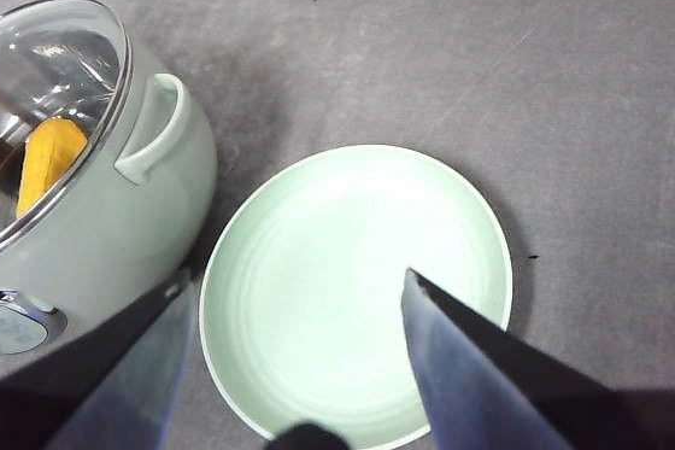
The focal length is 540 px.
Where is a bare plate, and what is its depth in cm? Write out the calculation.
Pixel: (357, 293)
Endpoints: (253, 428), (447, 166)
Span in the image = √((447 - 253)² + (428 - 166)²) = 326 px
Real span ≈ 19.7 cm
Distance = focal length × real span / span in the image = 540 × 19.7 / 326 = 32.6 cm
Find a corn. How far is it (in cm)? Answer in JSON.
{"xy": [50, 163], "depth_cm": 40.6}
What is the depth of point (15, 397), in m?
0.061
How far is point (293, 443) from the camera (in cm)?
8.6
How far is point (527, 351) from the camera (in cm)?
9.2
